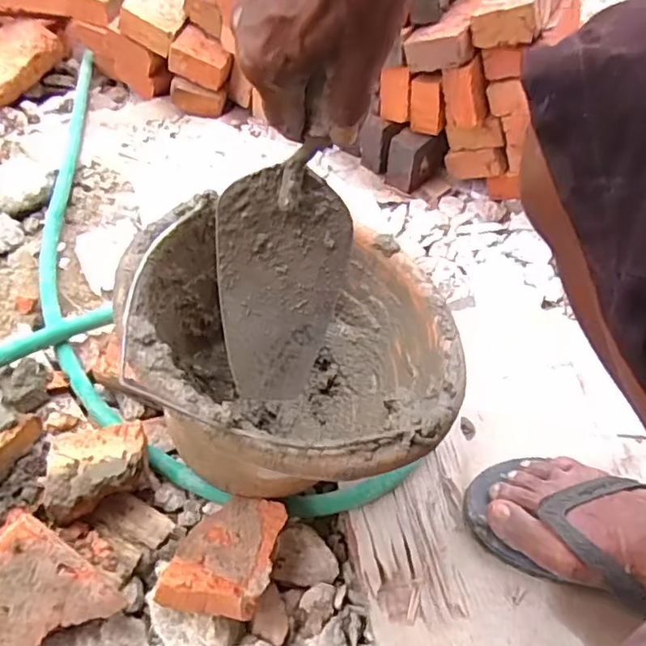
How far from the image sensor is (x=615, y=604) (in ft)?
1.561

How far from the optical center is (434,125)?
0.787 m

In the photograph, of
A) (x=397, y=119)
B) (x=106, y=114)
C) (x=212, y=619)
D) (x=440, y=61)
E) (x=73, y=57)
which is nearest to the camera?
(x=212, y=619)

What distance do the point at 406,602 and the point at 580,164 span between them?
14.42 inches

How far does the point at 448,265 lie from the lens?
756 millimetres

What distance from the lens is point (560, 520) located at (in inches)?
18.88

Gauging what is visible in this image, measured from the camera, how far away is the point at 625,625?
470 millimetres

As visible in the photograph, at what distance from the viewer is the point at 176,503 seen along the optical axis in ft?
1.752

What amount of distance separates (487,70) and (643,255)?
1.888 ft

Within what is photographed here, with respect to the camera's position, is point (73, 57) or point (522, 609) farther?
point (73, 57)

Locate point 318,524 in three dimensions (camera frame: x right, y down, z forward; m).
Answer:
(-0.004, 0.180, 0.530)

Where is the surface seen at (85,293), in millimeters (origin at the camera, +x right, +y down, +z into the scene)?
(-271, -34, 680)

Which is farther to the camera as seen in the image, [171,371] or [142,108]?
[142,108]

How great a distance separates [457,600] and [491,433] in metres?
0.162

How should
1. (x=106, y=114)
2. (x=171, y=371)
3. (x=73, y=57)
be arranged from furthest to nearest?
(x=73, y=57) > (x=106, y=114) > (x=171, y=371)

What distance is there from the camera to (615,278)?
0.250 metres

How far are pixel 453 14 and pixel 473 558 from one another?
0.610 m

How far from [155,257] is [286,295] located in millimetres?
118

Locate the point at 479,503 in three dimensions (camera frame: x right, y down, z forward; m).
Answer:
(0.135, 0.156, 0.515)

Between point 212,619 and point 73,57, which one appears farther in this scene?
point 73,57

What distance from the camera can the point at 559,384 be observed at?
60.8cm

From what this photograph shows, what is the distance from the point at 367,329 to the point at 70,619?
320 mm

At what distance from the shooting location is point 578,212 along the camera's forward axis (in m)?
0.253
